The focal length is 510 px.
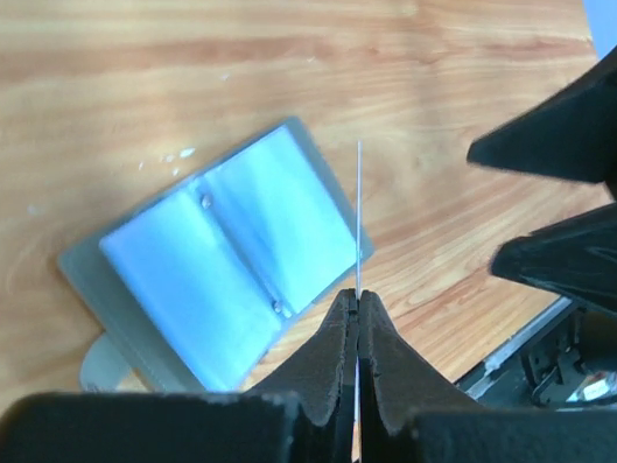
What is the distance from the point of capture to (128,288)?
0.761ft

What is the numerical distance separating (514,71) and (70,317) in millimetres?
452

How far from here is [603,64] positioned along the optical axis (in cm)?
23.1

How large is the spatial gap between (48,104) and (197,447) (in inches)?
10.05

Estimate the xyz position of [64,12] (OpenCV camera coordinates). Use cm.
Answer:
(-11.7, -10.6, 25.9)

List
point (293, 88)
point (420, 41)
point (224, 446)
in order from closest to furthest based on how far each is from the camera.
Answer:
point (224, 446) < point (293, 88) < point (420, 41)

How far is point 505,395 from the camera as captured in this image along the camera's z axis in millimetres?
409

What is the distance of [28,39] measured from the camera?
248 millimetres

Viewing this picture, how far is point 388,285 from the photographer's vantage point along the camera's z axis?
35.4cm

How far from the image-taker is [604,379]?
482mm

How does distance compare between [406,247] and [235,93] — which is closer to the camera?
[235,93]

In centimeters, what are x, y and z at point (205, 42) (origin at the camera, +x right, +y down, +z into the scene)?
(-5.8, -10.9, 30.0)

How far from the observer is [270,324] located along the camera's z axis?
28.4cm

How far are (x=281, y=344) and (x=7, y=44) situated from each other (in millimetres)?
198

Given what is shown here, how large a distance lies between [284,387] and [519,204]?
0.441m

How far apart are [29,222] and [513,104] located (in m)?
0.427

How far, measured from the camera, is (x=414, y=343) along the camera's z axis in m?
0.360

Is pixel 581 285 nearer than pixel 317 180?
Yes

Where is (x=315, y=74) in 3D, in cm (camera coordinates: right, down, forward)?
(0.6, -10.6, 34.3)

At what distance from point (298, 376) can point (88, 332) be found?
0.616 feet

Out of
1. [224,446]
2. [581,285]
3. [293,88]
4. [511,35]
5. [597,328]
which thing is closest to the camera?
[224,446]

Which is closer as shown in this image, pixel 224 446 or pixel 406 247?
pixel 224 446

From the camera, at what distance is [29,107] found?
24.4 cm
